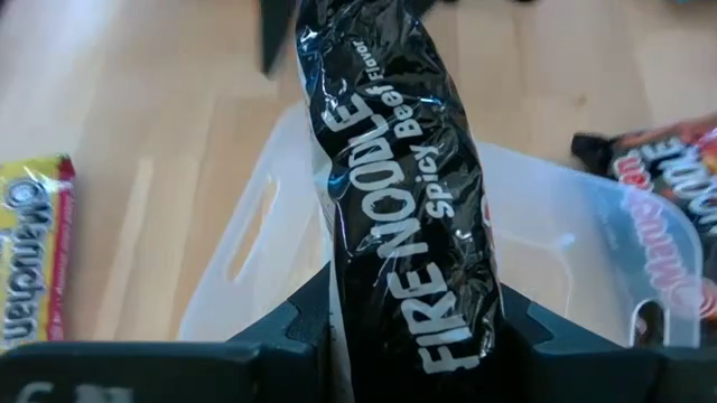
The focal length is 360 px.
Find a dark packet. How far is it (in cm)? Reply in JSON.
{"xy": [397, 166], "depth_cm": 6.9}
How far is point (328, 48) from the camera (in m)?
0.083
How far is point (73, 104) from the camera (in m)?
0.272
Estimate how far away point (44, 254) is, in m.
0.211
